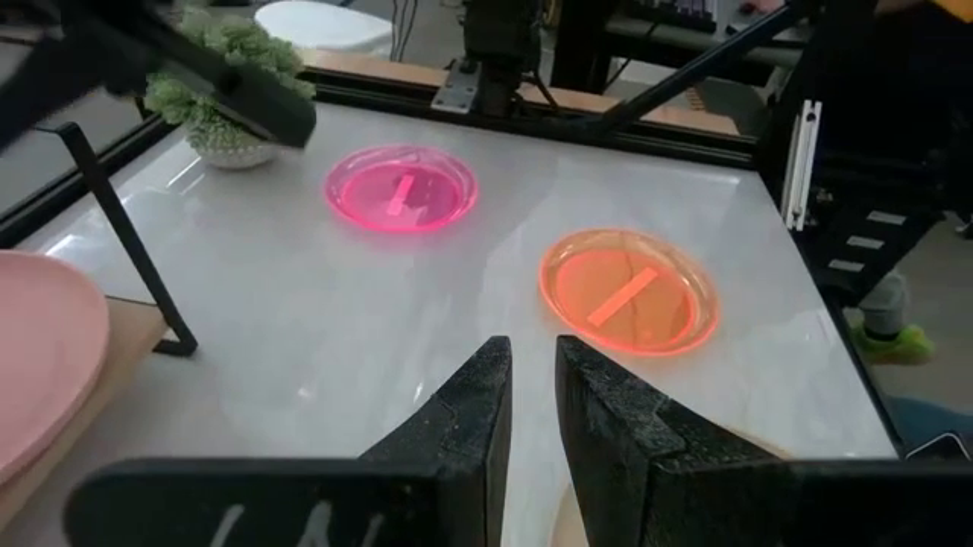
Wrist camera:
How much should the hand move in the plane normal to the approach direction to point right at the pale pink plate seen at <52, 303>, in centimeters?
The alignment correction needed for the pale pink plate seen at <52, 303> in the gripper frame is 28.9 cm to the left and 6.5 cm down.
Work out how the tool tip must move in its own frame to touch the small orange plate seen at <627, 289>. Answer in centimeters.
In the end effector's own frame, reaching the small orange plate seen at <627, 289> takes a move of 11.4 cm to the right, 10.8 cm down and 32.6 cm forward.
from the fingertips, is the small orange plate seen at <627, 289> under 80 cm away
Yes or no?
Yes.
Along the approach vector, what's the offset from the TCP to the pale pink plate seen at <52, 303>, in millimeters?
Ignoring sideways offset, the pale pink plate seen at <52, 303> is ahead of the fingertips along the approach axis by 188 mm.
